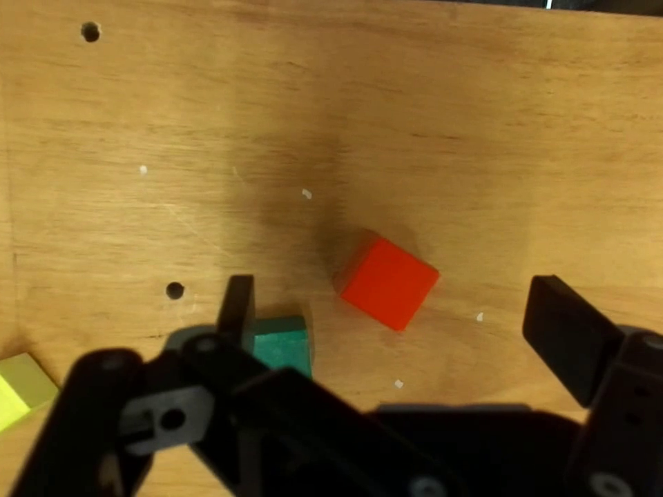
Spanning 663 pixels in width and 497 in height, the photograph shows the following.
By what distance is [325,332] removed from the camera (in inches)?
10.85

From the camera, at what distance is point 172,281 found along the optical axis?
0.854ft

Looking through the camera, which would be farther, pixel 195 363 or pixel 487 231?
pixel 487 231

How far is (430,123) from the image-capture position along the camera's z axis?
0.263m

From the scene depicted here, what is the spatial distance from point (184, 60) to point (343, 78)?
0.078 meters

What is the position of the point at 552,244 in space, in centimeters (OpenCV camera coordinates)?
(12.0, -0.2, 28.3)

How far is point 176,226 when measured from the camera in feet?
0.838

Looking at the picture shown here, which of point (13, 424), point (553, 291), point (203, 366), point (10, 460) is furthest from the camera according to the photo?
point (10, 460)

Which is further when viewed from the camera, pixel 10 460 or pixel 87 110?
pixel 10 460

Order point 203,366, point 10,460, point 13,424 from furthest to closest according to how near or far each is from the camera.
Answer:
point 10,460, point 13,424, point 203,366

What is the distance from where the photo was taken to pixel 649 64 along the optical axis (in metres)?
0.272

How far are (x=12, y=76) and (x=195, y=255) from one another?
120 mm

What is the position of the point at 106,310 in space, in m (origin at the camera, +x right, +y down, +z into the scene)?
(-0.117, 0.032, 0.258)

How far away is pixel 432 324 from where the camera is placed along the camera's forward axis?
11.12 inches

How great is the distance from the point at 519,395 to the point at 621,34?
0.656 feet

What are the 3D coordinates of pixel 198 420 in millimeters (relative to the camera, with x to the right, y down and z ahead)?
(-30, 39, 114)

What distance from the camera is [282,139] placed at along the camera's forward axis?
254mm

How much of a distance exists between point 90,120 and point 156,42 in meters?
0.049

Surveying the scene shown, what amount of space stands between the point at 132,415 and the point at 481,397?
9.39 inches

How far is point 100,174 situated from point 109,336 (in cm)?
8.4

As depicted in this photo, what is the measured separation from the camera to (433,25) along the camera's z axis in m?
0.254

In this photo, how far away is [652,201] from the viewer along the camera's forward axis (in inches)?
11.25

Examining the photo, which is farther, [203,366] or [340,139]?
[340,139]
